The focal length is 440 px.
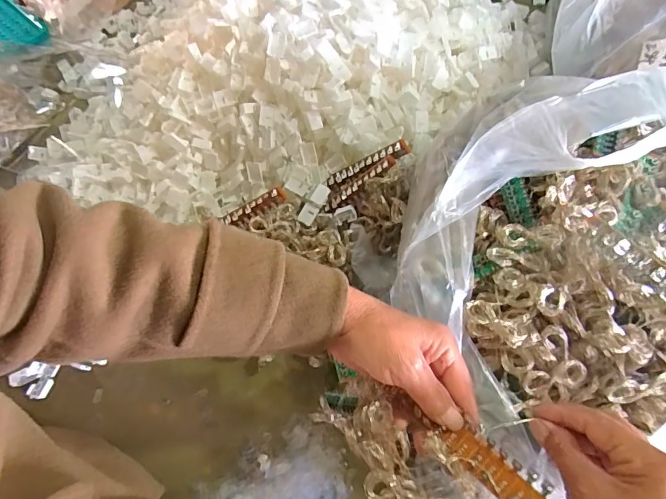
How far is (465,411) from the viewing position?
312 millimetres

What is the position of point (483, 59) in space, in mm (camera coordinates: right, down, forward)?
(197, -248, 570)

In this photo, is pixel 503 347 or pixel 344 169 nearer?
pixel 503 347

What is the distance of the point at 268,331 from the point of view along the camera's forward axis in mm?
303

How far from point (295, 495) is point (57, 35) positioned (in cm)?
76.4

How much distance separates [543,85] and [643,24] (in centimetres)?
12.7

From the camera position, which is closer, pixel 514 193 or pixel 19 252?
pixel 19 252

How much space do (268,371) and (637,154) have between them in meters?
0.438

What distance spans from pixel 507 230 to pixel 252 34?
36.9 centimetres

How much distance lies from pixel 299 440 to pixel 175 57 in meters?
0.511

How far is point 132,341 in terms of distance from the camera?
0.298 m

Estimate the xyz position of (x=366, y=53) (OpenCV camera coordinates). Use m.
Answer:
(0.041, -0.242, 0.537)

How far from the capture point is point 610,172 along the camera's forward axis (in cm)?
40.1

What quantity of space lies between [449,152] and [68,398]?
0.533 meters

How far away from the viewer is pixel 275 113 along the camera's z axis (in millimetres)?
544

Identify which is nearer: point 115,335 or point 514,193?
point 115,335

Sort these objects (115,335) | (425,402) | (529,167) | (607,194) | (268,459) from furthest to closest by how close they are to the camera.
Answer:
1. (268,459)
2. (607,194)
3. (529,167)
4. (425,402)
5. (115,335)

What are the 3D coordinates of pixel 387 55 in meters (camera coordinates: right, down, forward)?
(0.067, -0.238, 0.536)

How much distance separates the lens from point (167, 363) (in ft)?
1.828

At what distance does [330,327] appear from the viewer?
311mm

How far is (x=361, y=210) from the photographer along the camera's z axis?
1.800ft

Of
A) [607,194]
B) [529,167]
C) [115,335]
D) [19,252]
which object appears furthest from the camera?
[607,194]

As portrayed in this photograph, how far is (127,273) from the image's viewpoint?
10.76 inches
